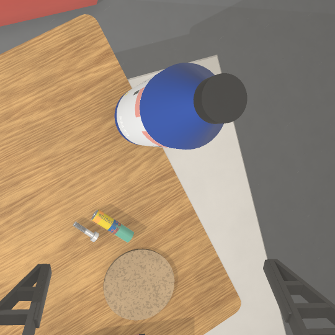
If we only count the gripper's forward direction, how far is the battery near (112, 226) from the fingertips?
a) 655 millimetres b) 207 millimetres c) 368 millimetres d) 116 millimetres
b)
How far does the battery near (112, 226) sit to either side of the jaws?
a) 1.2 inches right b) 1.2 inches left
b)
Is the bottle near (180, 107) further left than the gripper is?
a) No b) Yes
a)
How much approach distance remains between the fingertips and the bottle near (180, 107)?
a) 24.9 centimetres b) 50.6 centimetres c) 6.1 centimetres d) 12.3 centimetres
d)
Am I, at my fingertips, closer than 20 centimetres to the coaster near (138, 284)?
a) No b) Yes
a)
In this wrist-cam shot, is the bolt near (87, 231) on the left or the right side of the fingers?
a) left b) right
a)
